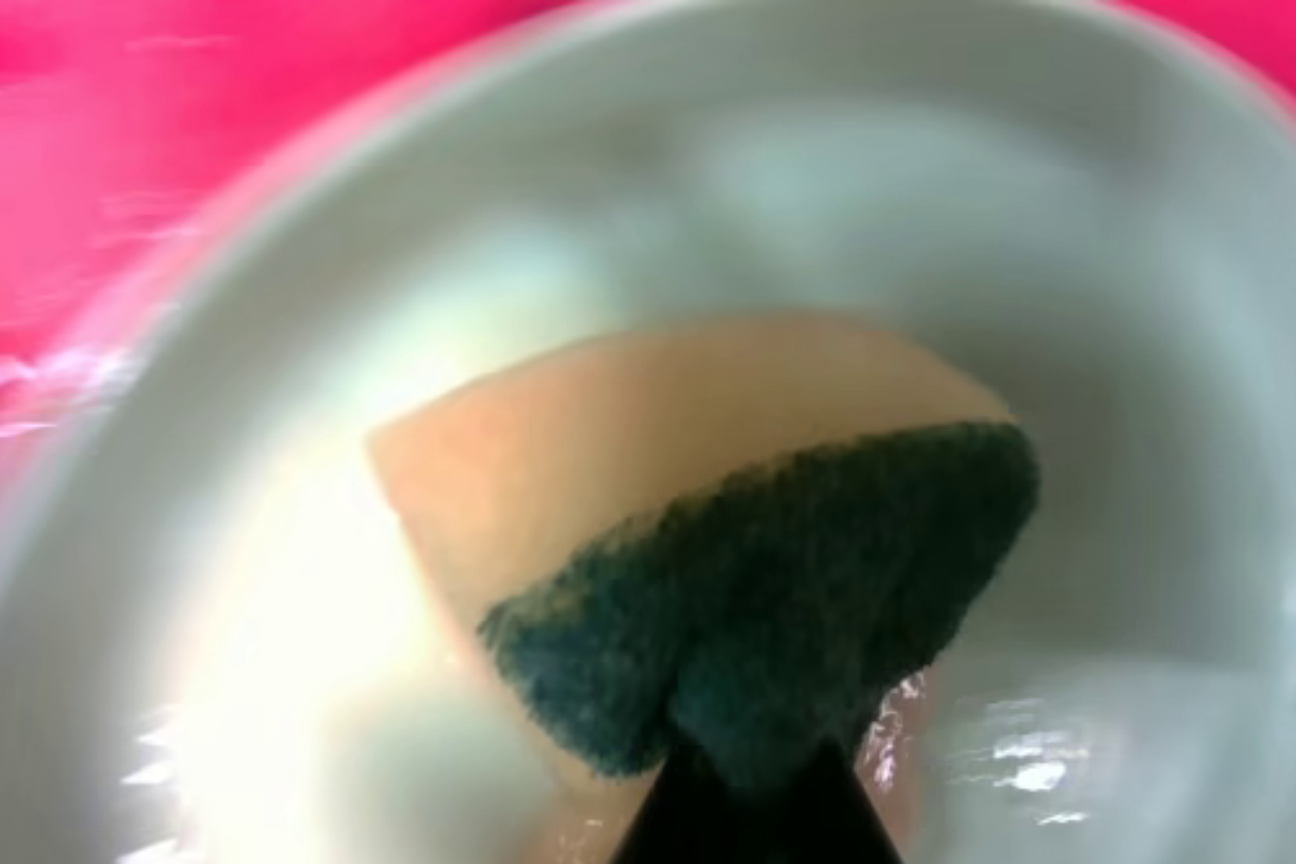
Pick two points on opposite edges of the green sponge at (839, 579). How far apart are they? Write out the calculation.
Actual span ≈ 6.8 cm
Endpoints: (552, 735), (1036, 473)
Span in the image = √((1036 − 552)² + (735 − 473)²) = 550 px
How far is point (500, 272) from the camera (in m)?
0.083
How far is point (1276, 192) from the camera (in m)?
0.121
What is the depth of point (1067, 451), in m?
0.116
